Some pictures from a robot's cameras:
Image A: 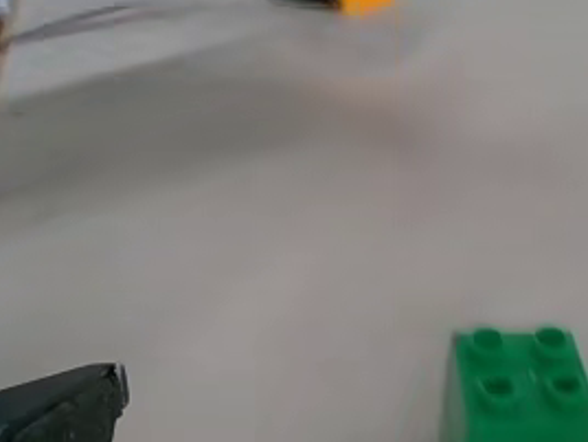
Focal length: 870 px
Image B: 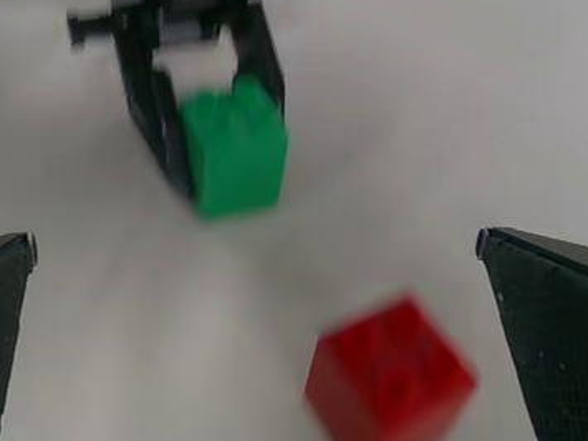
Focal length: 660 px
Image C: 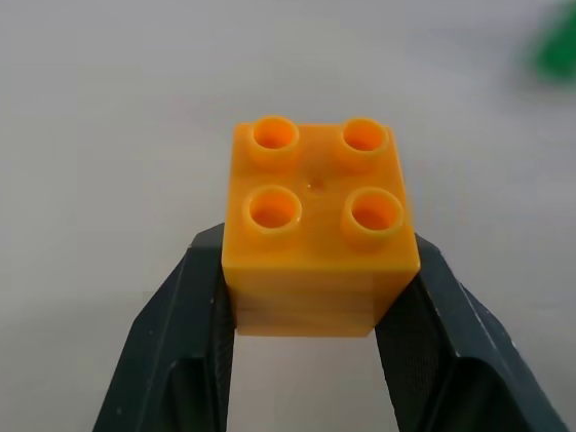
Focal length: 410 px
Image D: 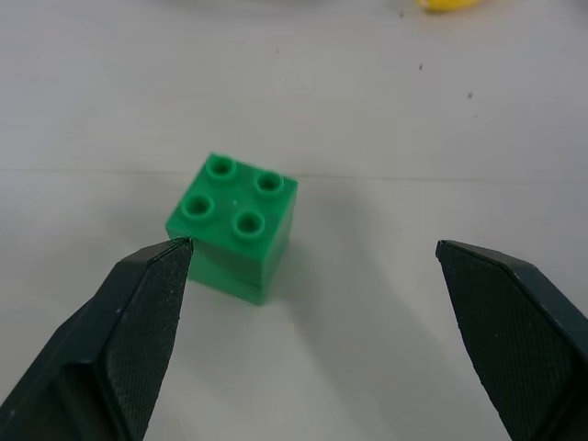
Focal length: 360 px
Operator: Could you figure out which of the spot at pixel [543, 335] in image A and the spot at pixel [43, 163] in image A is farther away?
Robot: spot at pixel [43, 163] in image A
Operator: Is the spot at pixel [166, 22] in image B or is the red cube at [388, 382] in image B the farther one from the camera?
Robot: spot at pixel [166, 22] in image B
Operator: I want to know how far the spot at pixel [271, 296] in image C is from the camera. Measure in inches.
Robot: 2.9
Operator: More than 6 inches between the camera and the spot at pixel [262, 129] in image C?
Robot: nope
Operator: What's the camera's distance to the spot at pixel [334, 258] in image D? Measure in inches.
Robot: 6.1
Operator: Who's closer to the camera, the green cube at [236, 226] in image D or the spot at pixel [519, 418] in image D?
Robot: spot at pixel [519, 418] in image D
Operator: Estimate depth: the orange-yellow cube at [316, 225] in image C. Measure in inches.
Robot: 2.8
